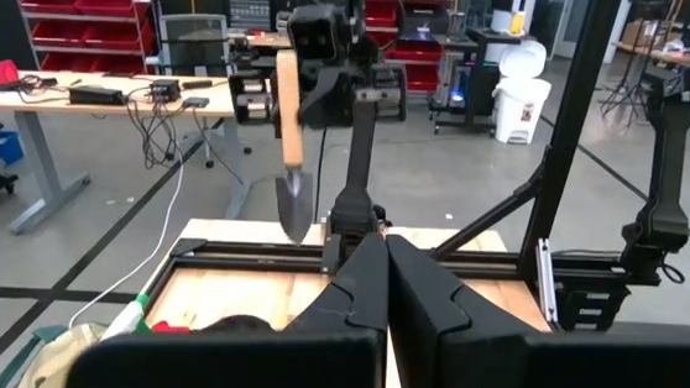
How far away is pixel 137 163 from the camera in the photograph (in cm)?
325.3

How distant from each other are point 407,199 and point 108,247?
6.392 feet

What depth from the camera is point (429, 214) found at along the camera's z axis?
276.5cm

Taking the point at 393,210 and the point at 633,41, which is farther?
the point at 633,41

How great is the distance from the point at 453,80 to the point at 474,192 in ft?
5.826

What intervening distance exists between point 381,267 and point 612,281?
93.8 cm

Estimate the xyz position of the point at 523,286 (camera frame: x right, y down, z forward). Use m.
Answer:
(0.368, 0.190, 0.820)

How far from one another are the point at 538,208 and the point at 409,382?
76.3 centimetres

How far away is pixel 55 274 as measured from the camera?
2.071 meters

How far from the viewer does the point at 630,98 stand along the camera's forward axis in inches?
195.08

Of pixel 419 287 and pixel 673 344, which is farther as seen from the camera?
pixel 419 287

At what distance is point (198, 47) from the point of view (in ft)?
9.901

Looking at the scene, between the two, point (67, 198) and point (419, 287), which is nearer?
point (419, 287)

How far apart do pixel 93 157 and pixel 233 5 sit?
2.449 m

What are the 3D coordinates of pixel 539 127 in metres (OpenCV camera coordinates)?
(2.150, -0.731, 4.364)

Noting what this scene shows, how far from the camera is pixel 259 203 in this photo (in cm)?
276.7

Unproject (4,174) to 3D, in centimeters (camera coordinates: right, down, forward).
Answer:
(-236.6, -13.3, 277.6)

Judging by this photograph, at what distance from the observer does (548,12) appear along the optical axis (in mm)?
5120

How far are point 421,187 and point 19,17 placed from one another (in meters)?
4.784

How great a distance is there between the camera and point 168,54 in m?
2.993

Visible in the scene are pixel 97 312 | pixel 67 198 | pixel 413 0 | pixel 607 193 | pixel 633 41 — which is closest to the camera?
pixel 97 312

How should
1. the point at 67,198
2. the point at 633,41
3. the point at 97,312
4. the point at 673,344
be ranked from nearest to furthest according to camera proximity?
the point at 673,344
the point at 97,312
the point at 67,198
the point at 633,41

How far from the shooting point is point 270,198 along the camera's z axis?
2824 millimetres
